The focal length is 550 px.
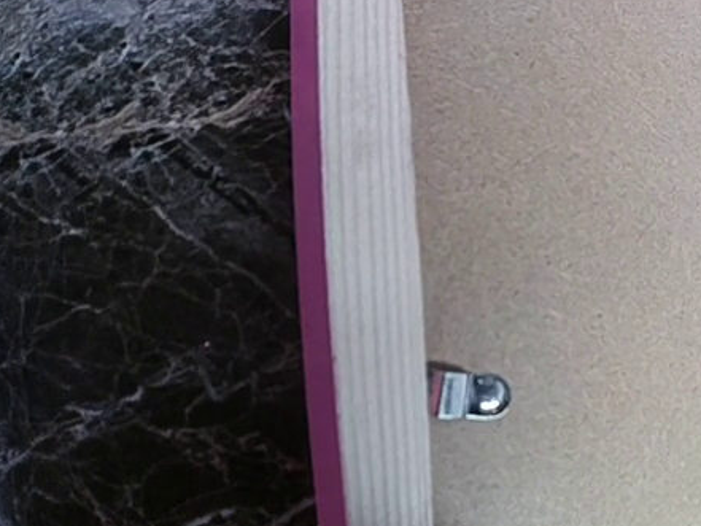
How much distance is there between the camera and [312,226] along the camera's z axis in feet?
0.28

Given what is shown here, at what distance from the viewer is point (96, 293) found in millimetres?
83

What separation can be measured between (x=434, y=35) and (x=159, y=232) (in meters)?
0.06

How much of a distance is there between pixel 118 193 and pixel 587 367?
93 millimetres

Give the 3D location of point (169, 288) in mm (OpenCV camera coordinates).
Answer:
(-30, 4, 87)

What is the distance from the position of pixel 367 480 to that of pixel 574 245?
6.0 centimetres

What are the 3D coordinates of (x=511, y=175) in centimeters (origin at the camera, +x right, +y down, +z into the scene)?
(3.0, -1.7, 9.8)

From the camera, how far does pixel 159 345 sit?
8.6 centimetres

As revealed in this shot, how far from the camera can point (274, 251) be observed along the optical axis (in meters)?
0.09

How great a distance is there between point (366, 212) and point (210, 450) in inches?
1.87

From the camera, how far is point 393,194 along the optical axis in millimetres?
84

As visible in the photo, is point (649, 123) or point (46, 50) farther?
point (649, 123)

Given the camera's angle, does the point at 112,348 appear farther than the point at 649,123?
No

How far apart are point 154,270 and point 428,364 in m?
0.05

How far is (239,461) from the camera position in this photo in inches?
3.48

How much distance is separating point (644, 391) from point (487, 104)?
70 millimetres

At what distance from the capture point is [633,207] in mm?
106

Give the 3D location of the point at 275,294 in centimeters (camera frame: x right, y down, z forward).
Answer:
(-1.3, 0.5, 9.2)

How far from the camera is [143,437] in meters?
0.08

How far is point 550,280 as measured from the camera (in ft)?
0.33
